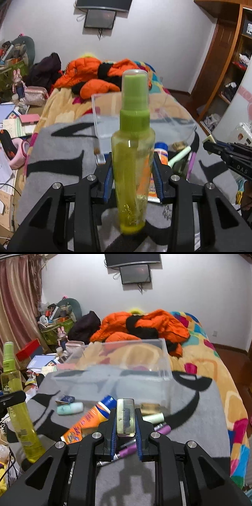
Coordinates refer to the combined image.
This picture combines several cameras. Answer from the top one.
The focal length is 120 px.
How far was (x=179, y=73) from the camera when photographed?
2.036 meters

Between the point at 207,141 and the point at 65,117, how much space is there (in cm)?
55.6

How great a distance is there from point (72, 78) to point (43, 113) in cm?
28.6

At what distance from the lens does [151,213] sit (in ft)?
0.575

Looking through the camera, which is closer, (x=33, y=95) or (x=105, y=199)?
(x=105, y=199)

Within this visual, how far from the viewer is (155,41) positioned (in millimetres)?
1506

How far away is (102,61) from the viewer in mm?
1581

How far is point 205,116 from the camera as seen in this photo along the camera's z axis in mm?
1425

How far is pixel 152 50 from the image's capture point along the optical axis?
161.0cm

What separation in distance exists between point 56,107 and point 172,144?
1.957 feet

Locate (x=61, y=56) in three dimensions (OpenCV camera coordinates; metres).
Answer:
(-0.951, -0.990, 1.318)

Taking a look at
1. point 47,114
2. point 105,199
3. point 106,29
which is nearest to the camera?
point 105,199

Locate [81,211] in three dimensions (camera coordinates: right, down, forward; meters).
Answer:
(-0.024, 0.044, 0.047)

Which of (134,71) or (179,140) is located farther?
(179,140)

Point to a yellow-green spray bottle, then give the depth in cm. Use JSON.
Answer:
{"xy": [133, 155], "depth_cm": 8.1}

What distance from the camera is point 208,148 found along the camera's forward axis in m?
0.179

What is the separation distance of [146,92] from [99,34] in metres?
1.757

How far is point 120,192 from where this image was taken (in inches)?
3.67
